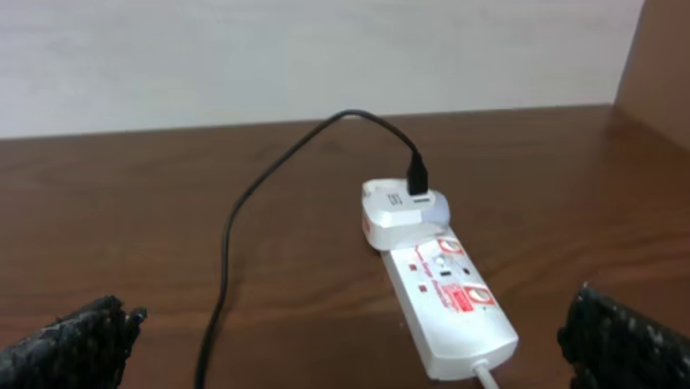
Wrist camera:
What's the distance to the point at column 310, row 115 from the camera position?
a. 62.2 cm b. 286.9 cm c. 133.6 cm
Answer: a
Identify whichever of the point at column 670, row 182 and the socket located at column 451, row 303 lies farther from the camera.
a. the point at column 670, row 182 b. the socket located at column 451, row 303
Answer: a
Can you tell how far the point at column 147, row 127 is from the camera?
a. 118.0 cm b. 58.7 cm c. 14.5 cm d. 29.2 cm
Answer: b
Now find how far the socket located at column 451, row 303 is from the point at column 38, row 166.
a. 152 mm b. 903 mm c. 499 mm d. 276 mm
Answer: c
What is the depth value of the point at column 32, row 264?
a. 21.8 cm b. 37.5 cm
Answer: b
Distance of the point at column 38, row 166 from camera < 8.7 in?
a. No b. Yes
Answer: a
